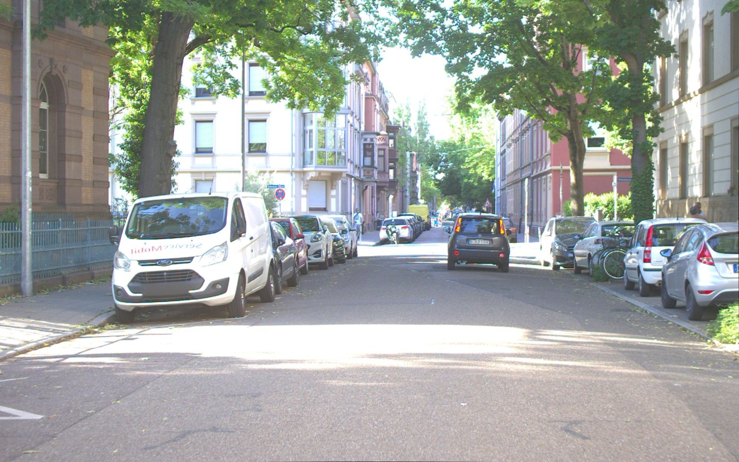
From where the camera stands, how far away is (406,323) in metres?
18.2

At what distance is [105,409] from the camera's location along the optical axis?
34.3 feet

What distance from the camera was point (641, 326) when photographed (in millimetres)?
18644

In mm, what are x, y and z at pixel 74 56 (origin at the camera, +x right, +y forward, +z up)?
(-8760, 39453, 5043)

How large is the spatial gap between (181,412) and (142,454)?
1658mm

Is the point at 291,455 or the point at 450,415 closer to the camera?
the point at 291,455

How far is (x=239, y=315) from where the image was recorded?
66.9 feet

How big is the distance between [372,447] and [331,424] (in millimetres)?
980

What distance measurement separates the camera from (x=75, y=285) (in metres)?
25.3

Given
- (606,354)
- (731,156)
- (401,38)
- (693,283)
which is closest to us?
(606,354)

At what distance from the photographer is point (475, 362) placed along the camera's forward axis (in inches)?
526

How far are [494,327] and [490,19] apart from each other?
27.4 meters

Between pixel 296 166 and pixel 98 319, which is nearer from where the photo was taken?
pixel 98 319

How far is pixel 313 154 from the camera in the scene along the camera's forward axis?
75192 mm

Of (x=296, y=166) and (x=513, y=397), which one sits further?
(x=296, y=166)

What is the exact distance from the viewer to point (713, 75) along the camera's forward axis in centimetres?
3838

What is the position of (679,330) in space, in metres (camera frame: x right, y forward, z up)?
(4.33, 18.29, -1.44)

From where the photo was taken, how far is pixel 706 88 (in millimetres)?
39433

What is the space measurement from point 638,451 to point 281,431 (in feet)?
8.02

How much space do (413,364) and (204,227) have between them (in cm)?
763

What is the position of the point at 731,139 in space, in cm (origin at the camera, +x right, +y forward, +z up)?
(990, 3581, 234)

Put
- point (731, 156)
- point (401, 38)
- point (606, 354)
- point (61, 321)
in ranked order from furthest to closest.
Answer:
point (401, 38)
point (731, 156)
point (61, 321)
point (606, 354)

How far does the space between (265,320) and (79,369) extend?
621 cm
